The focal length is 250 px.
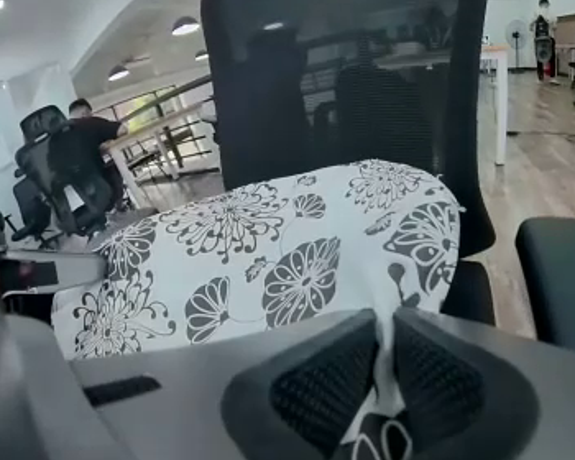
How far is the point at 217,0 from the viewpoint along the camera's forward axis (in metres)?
0.370

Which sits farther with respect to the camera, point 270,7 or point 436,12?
point 270,7

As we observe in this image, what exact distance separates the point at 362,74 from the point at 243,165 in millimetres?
258

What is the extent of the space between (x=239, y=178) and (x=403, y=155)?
30.0 centimetres

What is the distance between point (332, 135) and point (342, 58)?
109mm

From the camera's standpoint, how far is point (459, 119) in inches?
8.68

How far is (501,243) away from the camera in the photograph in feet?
2.333

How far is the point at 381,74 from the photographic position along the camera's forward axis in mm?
258

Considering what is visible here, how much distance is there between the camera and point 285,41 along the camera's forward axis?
32.2 centimetres

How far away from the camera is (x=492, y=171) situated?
40.96 inches

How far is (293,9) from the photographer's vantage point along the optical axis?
0.296 meters

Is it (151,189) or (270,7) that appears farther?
(151,189)

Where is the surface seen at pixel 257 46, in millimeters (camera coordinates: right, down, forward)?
(-70, -287, 353)

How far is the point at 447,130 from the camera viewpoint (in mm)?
234

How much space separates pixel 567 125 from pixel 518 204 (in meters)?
1.394

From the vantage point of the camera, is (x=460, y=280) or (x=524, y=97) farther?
(x=524, y=97)

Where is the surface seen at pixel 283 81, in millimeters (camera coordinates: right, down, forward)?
(-19, -221, 346)

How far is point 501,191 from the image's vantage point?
0.899 meters

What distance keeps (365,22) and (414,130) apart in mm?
163

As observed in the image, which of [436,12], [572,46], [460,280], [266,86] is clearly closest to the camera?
[436,12]

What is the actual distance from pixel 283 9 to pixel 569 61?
15.756 feet

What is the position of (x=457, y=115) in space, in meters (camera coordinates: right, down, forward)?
(0.191, -0.133, 0.220)

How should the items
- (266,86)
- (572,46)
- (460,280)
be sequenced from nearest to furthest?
1. (460,280)
2. (266,86)
3. (572,46)
